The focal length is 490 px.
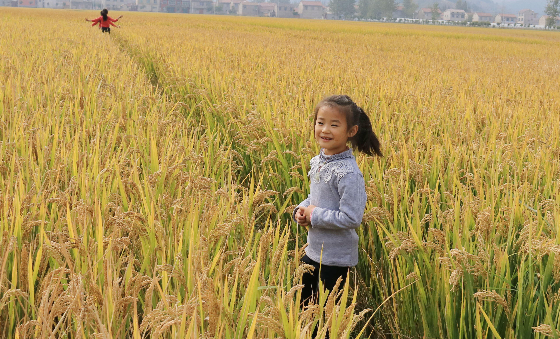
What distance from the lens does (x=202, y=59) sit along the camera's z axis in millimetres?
7628

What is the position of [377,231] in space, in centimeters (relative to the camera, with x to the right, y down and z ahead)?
(53, 33, 259)

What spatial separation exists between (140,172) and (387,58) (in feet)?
27.4

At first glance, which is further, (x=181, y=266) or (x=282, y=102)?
(x=282, y=102)

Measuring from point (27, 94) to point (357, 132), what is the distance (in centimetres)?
319

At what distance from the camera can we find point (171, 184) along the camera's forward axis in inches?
98.5

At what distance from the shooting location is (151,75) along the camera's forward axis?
874 centimetres

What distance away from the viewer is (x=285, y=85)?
17.7 ft

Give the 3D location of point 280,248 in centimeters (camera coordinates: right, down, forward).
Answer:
(1, 33, 209)

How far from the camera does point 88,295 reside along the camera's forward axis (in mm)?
1354

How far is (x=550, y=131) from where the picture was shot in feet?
12.0

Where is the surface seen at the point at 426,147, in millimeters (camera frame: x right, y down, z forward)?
(978, -144, 3146)

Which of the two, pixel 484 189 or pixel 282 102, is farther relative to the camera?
pixel 282 102

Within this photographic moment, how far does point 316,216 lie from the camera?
225 cm

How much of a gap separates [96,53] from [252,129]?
5.41m

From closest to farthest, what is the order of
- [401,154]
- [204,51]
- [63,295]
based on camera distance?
[63,295]
[401,154]
[204,51]

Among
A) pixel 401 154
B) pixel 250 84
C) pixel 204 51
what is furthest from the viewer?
pixel 204 51

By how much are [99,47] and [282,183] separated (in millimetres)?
6946

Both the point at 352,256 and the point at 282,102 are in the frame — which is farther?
the point at 282,102

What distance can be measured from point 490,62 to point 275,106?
7.97 metres

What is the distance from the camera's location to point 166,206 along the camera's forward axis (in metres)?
2.05

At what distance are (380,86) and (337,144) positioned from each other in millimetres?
3278

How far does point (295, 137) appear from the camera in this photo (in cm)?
356
